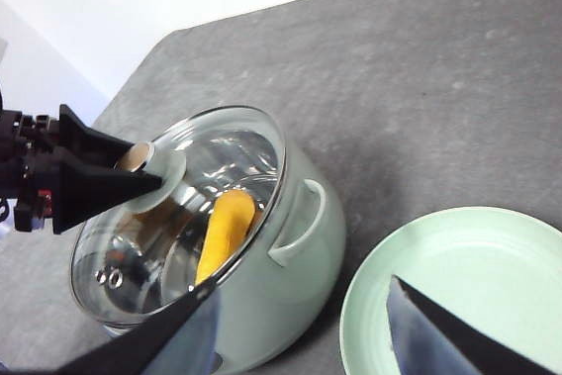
How far apart are the fingertips and the lid? Reply in plain English.
About 15.6 inches from the lid.
I want to know how far the corn is from the camera. Reply in plain English.
17.5 inches.
What's the sideways correction so the jaws line up with the steamer? Reply in plain English.
Best guess: 0.2 inches to the left.
My fingers vs the corn: how far apart, left to right? Reply in plain English.
3.0 inches to the left.
Determine if the end effector, advanced 6 inches along its pointing direction, would still be short of the steamer.
Yes
